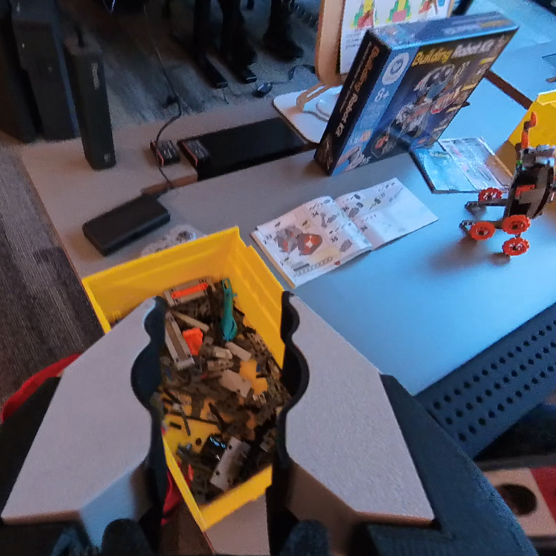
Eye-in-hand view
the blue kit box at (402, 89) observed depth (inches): 28
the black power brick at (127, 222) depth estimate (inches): 22
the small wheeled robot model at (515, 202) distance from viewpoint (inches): 29
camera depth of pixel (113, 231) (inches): 21
